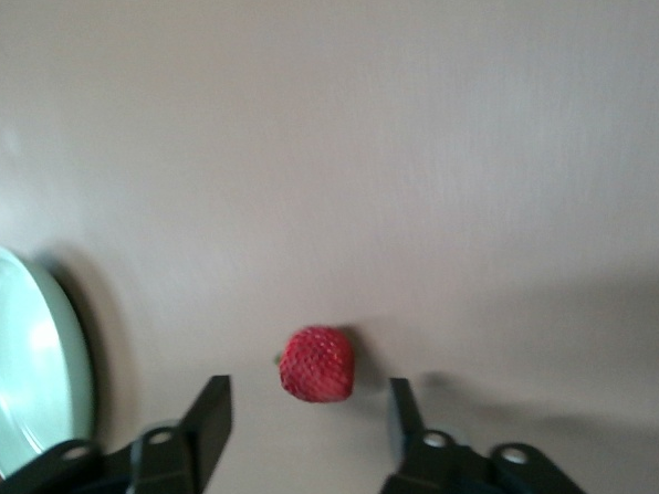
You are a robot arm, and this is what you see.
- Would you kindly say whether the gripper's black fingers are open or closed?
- The gripper's fingers are open, with a gap between them.
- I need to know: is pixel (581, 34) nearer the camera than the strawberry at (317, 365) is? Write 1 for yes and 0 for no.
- 1
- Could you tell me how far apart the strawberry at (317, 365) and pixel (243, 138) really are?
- 4.4 inches
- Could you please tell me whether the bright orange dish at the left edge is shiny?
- It's shiny, but pale mint green, not orange.
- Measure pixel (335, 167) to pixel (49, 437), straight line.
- 12.7 inches
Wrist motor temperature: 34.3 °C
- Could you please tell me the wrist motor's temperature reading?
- 34.3 °C
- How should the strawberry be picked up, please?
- Gently, as it bruises easily.
